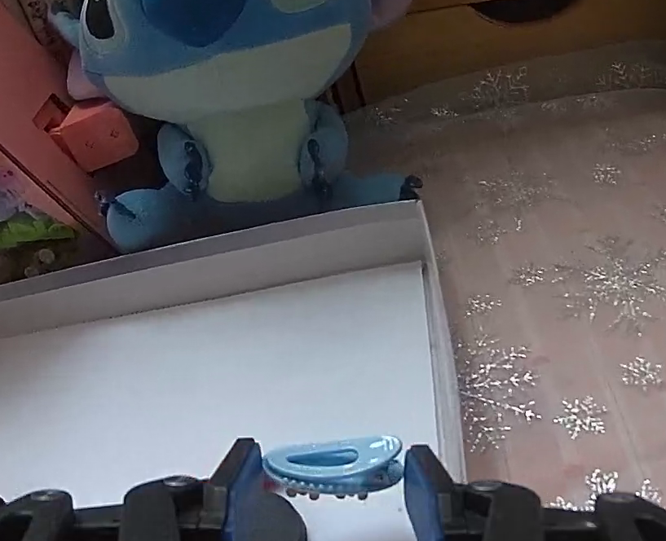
| distance camera to the surface at (197, 178) | 292 millimeters |
| depth of the surface at (540, 182) | 308 millimeters |
| the surface at (436, 197) depth value | 318 millimeters |
| nearest to cam (the surface at (651, 119)|the surface at (203, 18)) | the surface at (203, 18) |
| viewer distance to the surface at (249, 147) | 287 millimeters |
| depth reading for the surface at (226, 230) | 300 millimeters |
